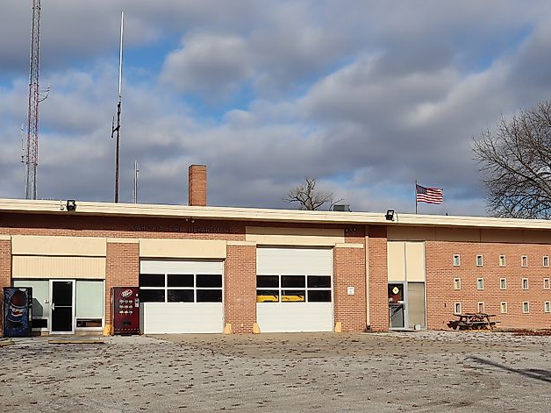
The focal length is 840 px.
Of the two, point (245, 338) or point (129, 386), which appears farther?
point (245, 338)

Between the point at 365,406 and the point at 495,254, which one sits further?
the point at 495,254

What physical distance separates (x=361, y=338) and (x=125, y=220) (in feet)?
30.0

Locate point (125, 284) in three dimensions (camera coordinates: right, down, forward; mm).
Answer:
(-5094, 2660, 28877)

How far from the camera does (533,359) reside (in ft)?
61.4

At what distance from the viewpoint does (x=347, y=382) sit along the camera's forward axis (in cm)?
1472

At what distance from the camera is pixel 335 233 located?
105ft

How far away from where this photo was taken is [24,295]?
2690 centimetres

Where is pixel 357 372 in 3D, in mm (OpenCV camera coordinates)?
(1592, 3218, 16342)

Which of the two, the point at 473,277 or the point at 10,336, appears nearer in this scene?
the point at 10,336

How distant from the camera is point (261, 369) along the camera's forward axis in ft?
55.5

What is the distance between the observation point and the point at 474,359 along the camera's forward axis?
61.7ft

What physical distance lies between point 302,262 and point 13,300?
10476mm

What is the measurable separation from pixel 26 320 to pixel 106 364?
998 centimetres

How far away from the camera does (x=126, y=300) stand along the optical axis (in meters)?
28.0

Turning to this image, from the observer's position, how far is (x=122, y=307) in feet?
91.6

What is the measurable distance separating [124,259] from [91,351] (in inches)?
310

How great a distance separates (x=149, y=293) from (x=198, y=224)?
2.98 meters

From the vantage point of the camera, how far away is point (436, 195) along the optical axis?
113 feet

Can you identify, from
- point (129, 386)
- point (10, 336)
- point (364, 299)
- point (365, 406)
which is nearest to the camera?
point (365, 406)

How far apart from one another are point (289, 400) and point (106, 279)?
17.2 m

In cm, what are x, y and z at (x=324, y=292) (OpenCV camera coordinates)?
(184, 324, 3178)

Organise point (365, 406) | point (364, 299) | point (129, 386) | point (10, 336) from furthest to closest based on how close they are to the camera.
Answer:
point (364, 299) > point (10, 336) > point (129, 386) > point (365, 406)
